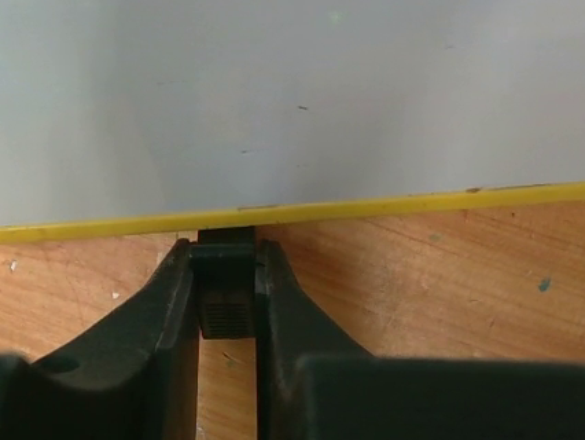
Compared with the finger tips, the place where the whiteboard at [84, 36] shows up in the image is higher.
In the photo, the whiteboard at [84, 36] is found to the left of the gripper.
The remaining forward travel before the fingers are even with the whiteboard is 45mm.
